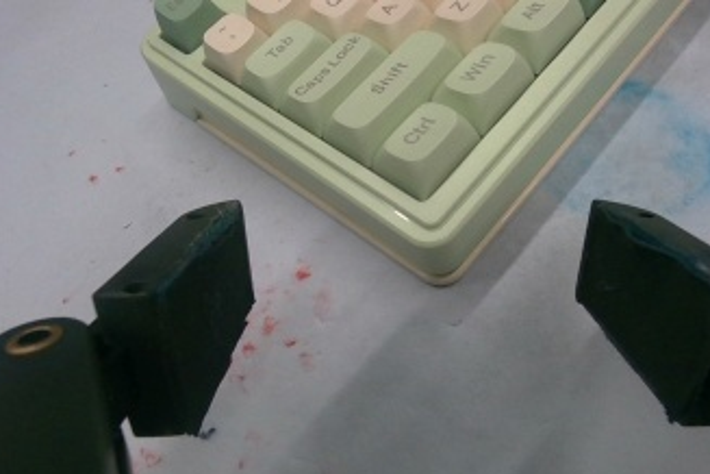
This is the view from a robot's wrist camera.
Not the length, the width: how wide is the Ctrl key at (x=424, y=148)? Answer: 22 mm
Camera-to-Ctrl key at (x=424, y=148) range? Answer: 111 mm
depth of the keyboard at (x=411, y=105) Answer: 122 mm
